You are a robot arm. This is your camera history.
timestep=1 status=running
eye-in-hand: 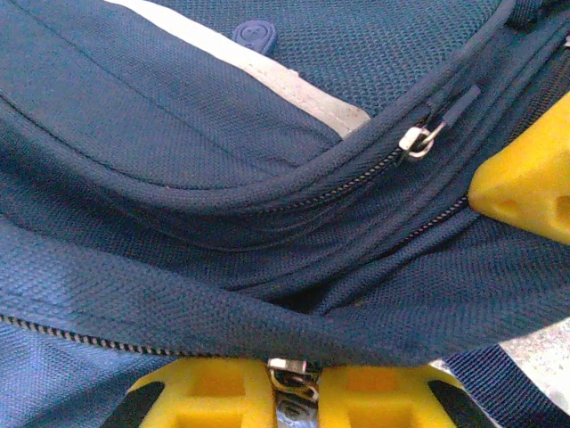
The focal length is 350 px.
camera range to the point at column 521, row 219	7.7 centimetres.
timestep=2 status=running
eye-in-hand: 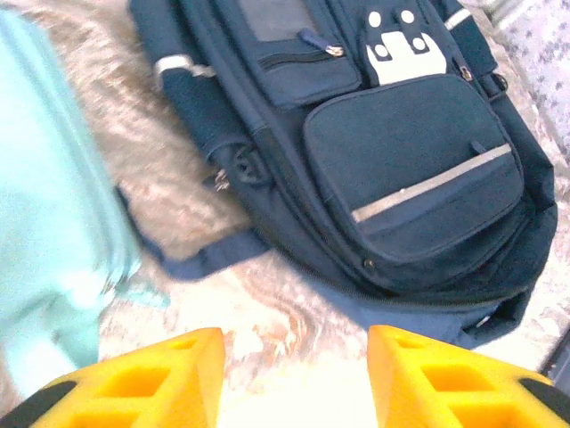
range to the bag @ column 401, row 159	30.6 centimetres.
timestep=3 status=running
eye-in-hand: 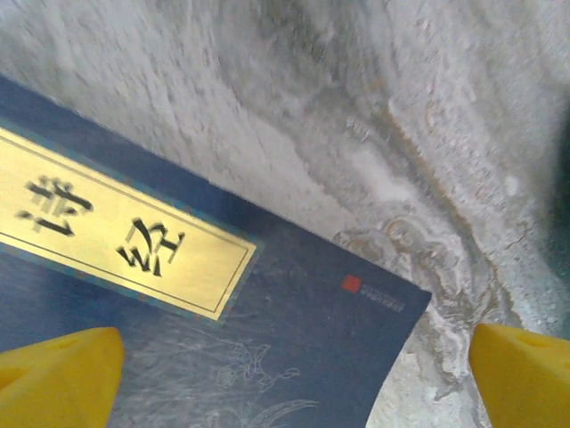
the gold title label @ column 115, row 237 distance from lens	11.0 centimetres.
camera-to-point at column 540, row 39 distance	18.9 centimetres.
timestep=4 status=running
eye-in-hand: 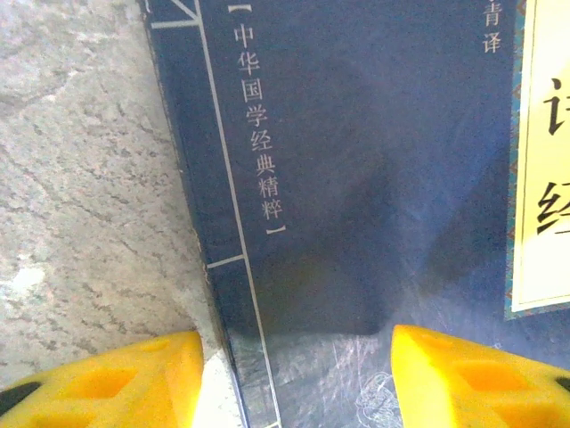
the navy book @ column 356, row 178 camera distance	8.6 centimetres.
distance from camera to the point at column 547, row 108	9.3 centimetres.
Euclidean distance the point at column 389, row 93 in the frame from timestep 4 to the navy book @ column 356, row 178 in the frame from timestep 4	2.1 centimetres.
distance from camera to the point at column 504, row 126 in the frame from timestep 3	18.2 centimetres.
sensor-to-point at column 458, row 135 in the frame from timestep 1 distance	9.1 centimetres.
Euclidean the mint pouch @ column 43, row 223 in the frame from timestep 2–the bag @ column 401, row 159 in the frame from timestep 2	26.4 centimetres.
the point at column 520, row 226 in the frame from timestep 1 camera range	7.9 centimetres.
